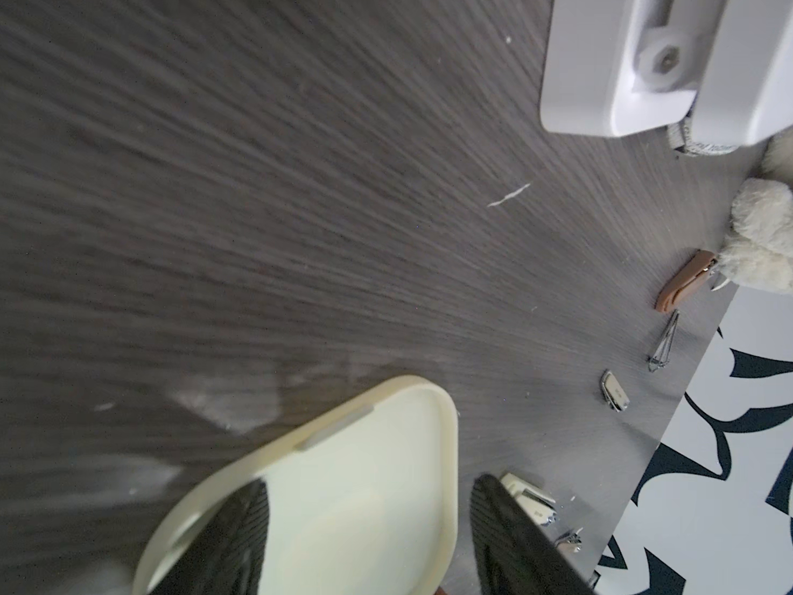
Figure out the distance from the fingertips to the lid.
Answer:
about 23 millimeters
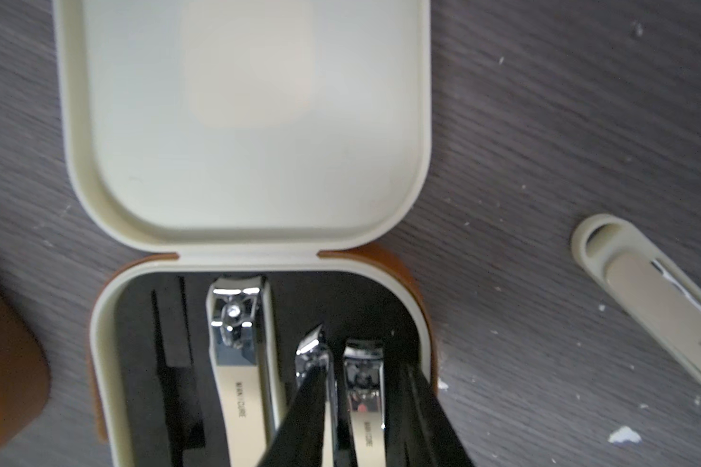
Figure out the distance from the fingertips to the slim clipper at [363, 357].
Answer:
about 9 millimeters
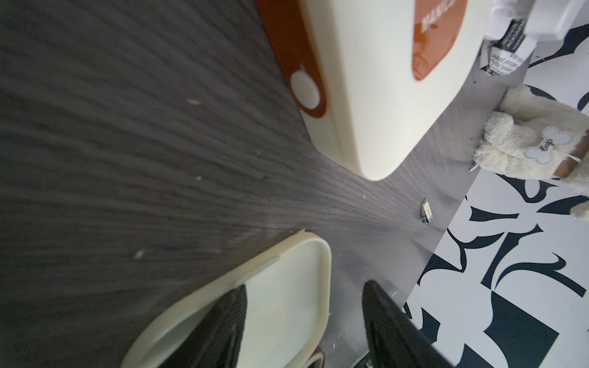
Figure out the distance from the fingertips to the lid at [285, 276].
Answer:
about 22 millimeters
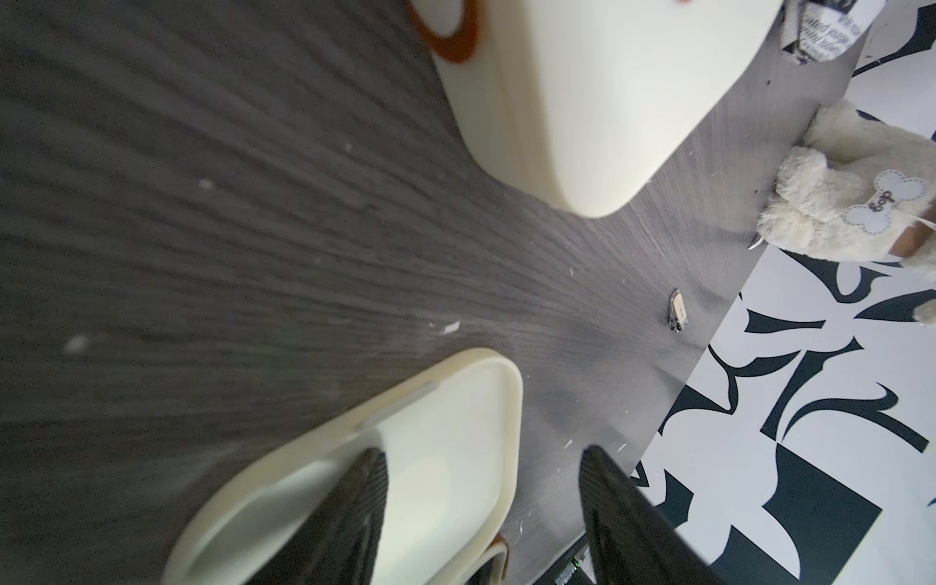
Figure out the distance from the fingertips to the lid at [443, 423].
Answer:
about 18 millimeters
